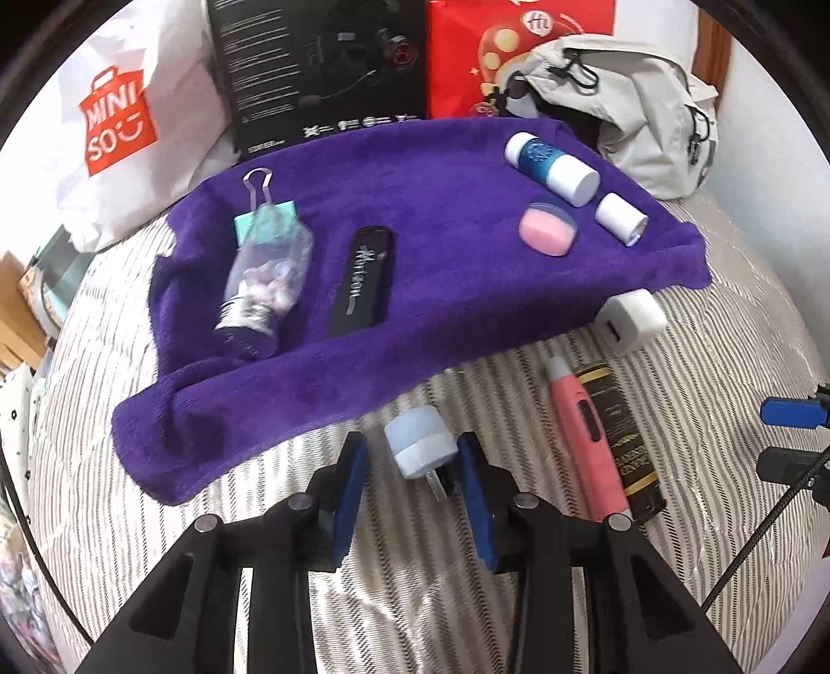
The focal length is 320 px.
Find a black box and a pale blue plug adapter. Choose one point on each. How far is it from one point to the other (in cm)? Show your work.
Black box: pixel (620, 441), depth ≈ 11.3 cm
Pale blue plug adapter: pixel (420, 446), depth ≈ 10.6 cm
Gap across the image ≈ 8.8 cm
Depth gap = 11.3 - 10.6 = 0.7 cm
Total distance = √(gap across the image² + depth gap²) = √(8.8² + 0.7²) = 8.8 cm
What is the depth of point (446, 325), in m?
0.114
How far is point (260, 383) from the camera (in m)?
0.105
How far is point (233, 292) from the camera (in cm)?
12.7
